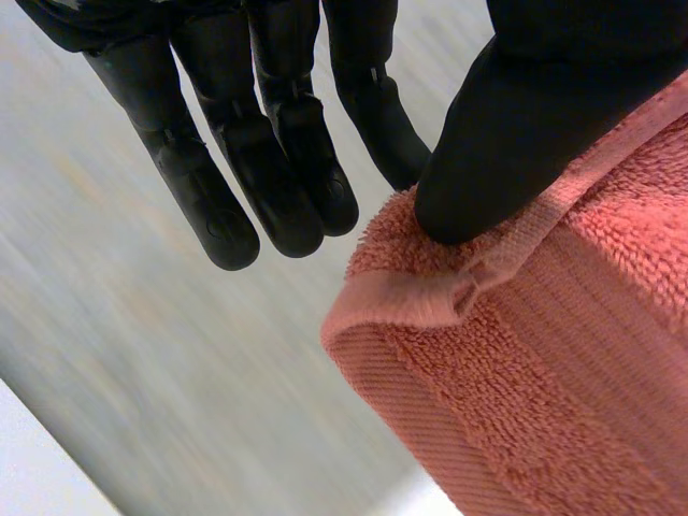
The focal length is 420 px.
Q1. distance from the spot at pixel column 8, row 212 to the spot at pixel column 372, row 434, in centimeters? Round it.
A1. about 54 centimeters

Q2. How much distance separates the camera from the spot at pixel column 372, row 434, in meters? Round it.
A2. about 0.55 meters

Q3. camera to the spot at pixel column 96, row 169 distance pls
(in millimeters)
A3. about 533 millimeters

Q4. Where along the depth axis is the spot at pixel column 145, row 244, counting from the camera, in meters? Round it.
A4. about 0.53 meters

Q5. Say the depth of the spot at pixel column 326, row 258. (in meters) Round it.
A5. about 0.55 meters

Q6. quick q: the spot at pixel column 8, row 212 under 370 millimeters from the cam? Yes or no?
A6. no

